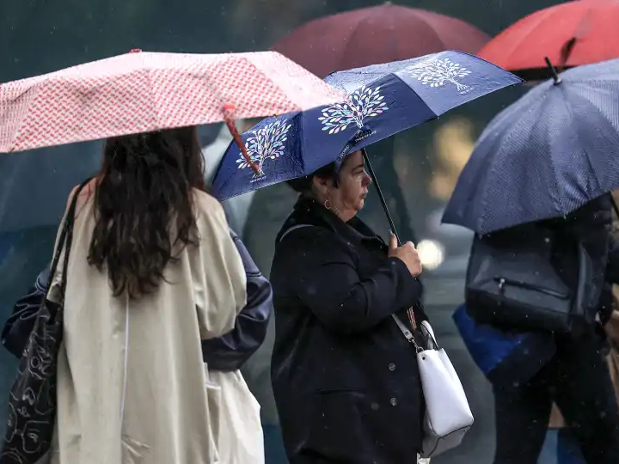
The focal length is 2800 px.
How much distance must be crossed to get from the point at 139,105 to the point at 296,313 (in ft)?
6.45

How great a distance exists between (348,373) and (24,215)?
19.5ft

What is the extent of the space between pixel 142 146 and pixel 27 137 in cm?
65

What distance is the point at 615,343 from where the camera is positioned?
11.9m

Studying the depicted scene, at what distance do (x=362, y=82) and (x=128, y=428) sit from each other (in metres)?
2.11

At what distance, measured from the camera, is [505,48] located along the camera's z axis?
13.2 metres

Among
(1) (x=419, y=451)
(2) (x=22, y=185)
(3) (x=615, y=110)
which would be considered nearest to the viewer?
(1) (x=419, y=451)

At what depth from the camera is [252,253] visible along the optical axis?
15.2 meters

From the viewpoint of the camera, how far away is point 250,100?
7.32 m

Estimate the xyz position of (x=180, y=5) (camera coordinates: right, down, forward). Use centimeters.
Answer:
(-70, -122, 1509)

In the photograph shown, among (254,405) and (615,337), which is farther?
(615,337)

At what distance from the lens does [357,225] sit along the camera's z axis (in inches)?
365

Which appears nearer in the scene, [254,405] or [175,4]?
[254,405]

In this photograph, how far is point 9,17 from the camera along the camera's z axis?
48.2 feet

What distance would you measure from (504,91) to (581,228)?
471 centimetres

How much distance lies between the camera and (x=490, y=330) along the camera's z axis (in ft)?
36.8

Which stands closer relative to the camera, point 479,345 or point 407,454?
point 407,454

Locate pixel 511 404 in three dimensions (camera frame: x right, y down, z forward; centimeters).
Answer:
(83, 71, 1149)

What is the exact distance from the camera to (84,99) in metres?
7.26

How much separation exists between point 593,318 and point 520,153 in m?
0.72

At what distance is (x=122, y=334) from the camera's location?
25.0 feet

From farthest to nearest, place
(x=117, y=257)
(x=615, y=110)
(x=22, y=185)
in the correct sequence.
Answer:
1. (x=22, y=185)
2. (x=615, y=110)
3. (x=117, y=257)

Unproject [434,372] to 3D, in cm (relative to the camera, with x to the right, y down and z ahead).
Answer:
(39, 44, 882)
